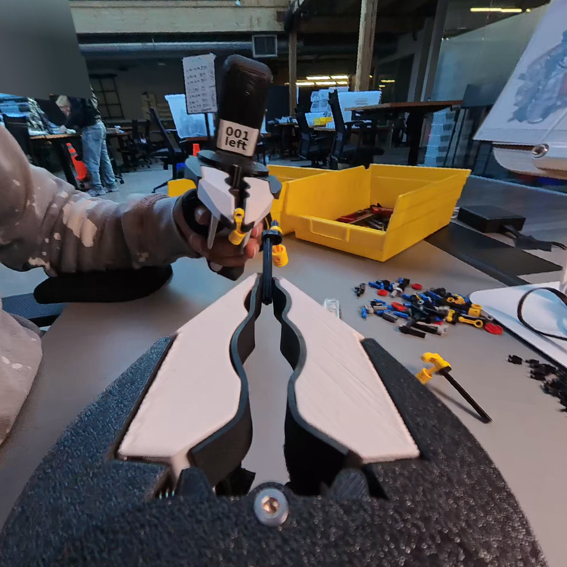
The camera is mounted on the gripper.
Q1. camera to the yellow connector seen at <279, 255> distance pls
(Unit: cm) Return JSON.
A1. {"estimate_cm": 16.7}

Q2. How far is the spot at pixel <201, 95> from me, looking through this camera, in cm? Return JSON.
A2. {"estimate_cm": 221.2}

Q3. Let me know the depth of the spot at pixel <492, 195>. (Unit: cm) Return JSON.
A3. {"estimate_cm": 384.3}

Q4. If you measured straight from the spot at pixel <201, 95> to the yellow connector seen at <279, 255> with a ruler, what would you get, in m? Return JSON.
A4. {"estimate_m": 2.463}

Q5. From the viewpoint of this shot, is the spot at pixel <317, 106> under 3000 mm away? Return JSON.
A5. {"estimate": false}

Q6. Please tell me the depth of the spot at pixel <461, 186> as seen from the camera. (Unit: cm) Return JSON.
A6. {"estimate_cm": 61.3}

